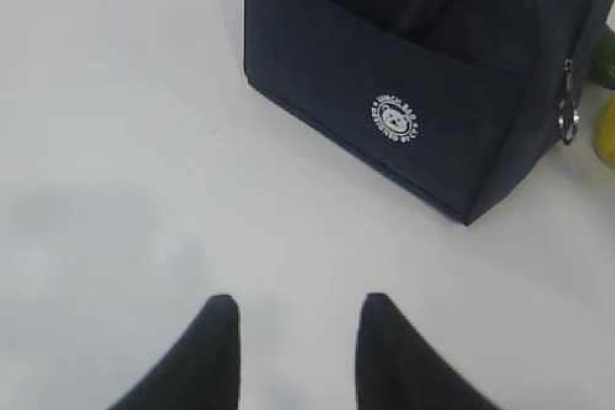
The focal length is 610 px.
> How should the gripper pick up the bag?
Pinch a fold of its fabric gently and lift slowly, as whatever is inside could shift.
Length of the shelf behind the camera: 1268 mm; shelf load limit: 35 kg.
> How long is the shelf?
The shelf is 1268 mm long.
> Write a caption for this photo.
A dark fabric bag with a round white animal-face logo rests on a white surface in front of a gripper.
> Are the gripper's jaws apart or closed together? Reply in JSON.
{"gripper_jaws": "apart"}
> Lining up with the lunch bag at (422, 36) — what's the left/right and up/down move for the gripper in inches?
right: 2.8 in, up: 1.0 in
